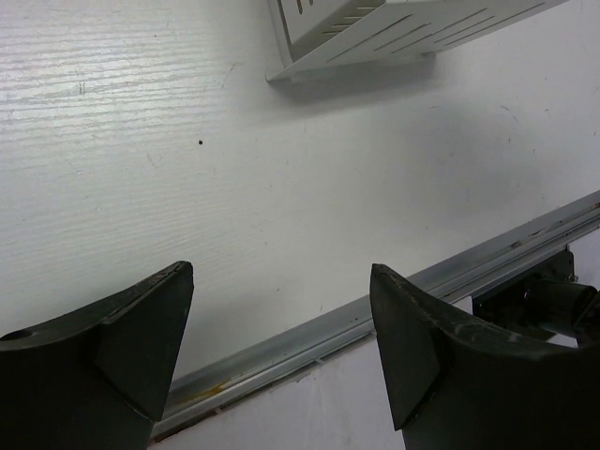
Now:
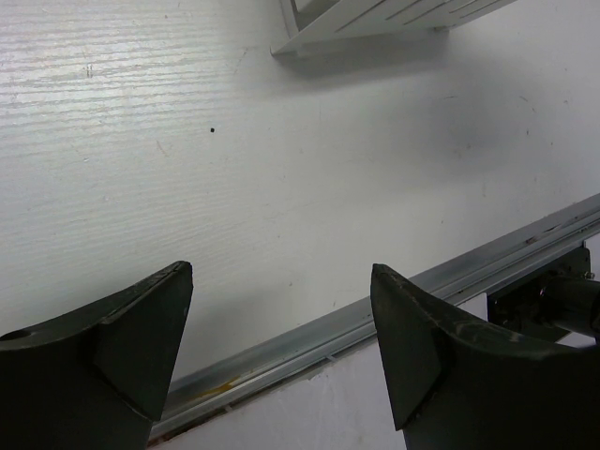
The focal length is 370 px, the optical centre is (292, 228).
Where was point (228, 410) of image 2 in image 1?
[218, 412]
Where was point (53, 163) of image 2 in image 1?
[48, 176]
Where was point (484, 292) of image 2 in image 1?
[469, 296]
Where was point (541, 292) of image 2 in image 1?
[525, 295]
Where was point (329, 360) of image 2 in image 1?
[317, 363]
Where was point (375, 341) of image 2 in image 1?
[363, 344]
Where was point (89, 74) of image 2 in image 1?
[82, 91]
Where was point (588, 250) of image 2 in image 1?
[571, 254]
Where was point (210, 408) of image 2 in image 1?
[201, 410]
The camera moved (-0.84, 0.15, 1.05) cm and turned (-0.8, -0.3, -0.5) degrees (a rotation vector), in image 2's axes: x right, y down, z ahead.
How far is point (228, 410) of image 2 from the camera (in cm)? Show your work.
In image 1: (218, 412)
Lens distortion: small
Without the rotation = (218, 412) rotated by (0.8, 0.3, 0.5) degrees = (219, 405)
Disparity in x = 219 − 228 = -9 px, too small to triangulate
Estimated depth ≈ 27.1 cm
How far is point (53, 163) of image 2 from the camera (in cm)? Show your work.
In image 1: (48, 176)
Lens distortion: small
Without the rotation = (48, 176) rotated by (0.8, 0.3, 0.5) degrees = (51, 169)
Disparity in y = 169 − 163 = 6 px, too small to triangulate
Estimated depth ≈ 20.6 cm
